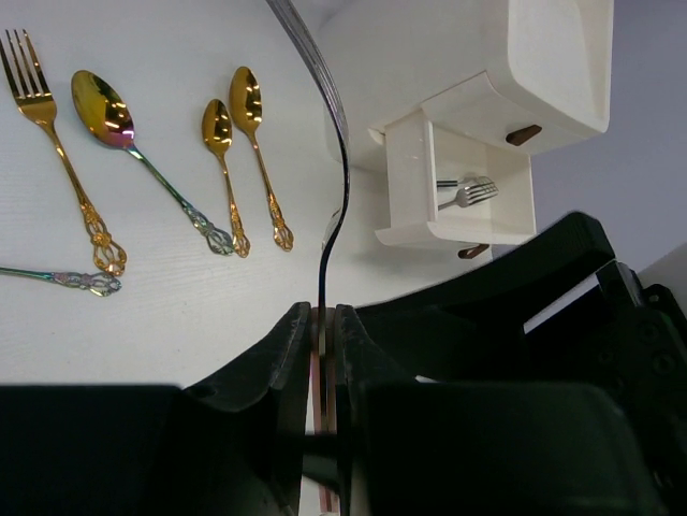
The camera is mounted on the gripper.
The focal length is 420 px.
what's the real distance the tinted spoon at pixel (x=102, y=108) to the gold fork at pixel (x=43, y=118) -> My estimate is 0.046 metres.
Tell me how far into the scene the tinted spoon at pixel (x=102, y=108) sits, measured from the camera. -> Roughly 0.346 metres from the viewpoint.
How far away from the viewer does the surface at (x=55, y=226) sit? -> Approximately 0.338 metres.
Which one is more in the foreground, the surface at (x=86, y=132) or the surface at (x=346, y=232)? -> The surface at (x=86, y=132) is the nearer one.
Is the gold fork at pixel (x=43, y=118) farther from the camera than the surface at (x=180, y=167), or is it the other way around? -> I think the surface at (x=180, y=167).
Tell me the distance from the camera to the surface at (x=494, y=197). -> It's about 0.640 metres away.
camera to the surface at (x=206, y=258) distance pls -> The depth is 0.421 metres.
